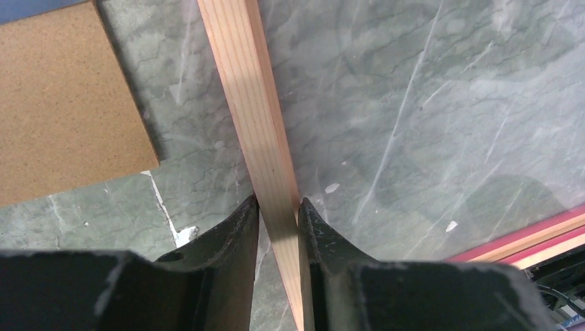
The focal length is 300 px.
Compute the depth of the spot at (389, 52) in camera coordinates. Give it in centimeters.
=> Somewhere near 13.6 centimeters.
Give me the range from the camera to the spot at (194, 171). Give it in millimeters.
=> Close to 136 millimeters.
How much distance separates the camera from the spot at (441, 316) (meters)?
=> That's 0.030 meters.
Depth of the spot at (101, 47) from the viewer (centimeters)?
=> Looks like 10.0 centimeters.
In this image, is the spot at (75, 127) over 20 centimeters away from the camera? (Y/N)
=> N.
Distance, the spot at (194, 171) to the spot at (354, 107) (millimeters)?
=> I'd say 81 millimeters.
